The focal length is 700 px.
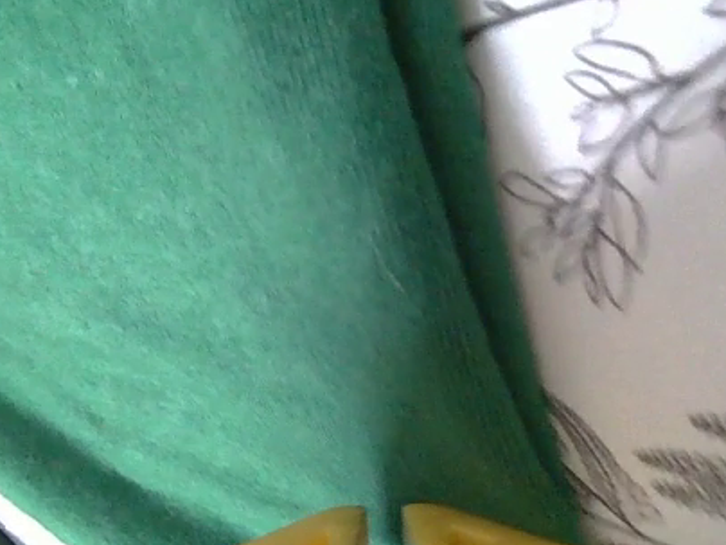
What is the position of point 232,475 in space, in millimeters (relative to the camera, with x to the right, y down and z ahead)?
(-24, 37, 128)

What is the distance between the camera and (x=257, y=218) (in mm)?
85

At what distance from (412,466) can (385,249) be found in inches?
1.20

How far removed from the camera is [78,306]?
139 millimetres

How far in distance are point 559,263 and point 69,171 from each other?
0.279 ft

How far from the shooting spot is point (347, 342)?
3.35 inches

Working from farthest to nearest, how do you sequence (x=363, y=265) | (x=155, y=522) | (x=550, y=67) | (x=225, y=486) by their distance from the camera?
1. (x=155, y=522)
2. (x=225, y=486)
3. (x=363, y=265)
4. (x=550, y=67)

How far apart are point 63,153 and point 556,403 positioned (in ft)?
0.282

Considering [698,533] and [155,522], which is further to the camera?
[155,522]

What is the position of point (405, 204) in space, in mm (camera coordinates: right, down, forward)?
(4, -7, 70)

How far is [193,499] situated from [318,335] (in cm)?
7.6

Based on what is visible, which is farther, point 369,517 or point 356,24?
point 369,517

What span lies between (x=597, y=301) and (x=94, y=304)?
10.1 cm

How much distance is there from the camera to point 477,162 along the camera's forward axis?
0.212 ft

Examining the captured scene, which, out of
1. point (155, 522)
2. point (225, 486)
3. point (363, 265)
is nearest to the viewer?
point (363, 265)

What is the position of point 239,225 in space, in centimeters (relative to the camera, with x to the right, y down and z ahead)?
(-1.5, -0.6, 8.9)

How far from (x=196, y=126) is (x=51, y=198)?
5.2 centimetres

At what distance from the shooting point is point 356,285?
0.260ft

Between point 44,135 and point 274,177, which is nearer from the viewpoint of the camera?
point 274,177

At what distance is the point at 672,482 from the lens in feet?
0.214

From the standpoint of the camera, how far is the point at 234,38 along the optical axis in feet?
0.240

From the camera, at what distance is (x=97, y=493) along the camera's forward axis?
0.174 meters

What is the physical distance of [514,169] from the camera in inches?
2.46
